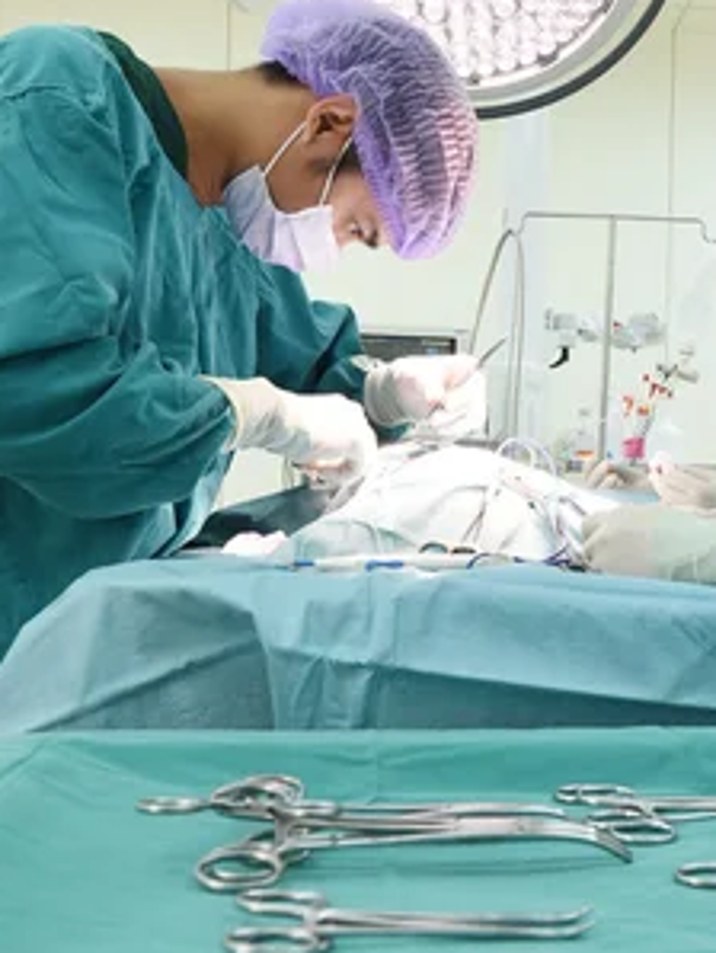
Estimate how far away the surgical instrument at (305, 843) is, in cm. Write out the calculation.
Endpoints: (194, 867), (615, 834)
Actual size ≈ 27.0 cm
Size in pixels = √((615 − 194)² + (867 − 834)²) = 422 px
Focal length ≈ 1360 px
Distance = focal length × actual size / size in pixels = 1360 × 27.0 / 422 = 87.0 cm
